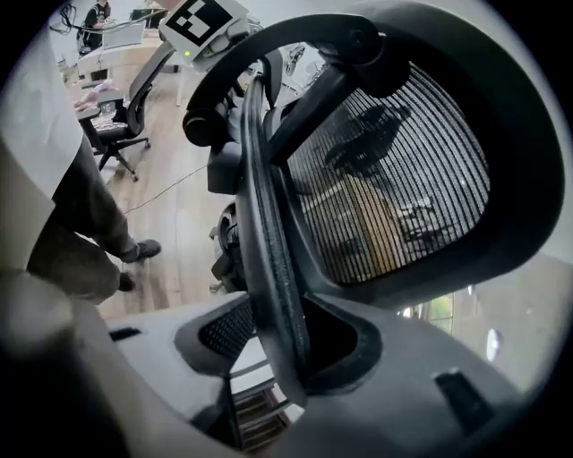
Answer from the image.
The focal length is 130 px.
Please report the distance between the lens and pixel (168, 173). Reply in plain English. Pixel (168, 173) has a depth from the camera of 33.5 inches.
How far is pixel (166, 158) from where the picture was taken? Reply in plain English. In this image, the depth of pixel (166, 158) is roughly 33.8 inches.
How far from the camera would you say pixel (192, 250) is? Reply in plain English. The depth of pixel (192, 250) is 32.4 inches.
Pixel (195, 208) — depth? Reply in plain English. Pixel (195, 208) has a depth from the camera of 36.1 inches.
